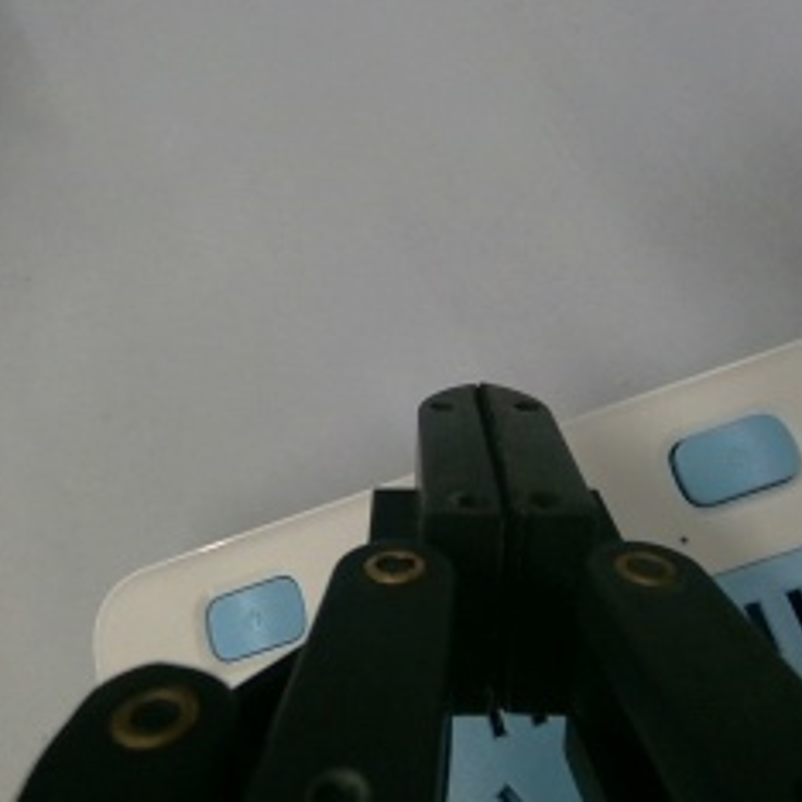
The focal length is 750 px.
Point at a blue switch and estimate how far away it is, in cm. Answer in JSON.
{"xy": [731, 460], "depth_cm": 11.7}
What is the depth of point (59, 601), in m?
0.173
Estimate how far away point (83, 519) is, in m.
0.178
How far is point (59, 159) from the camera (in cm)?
21.7
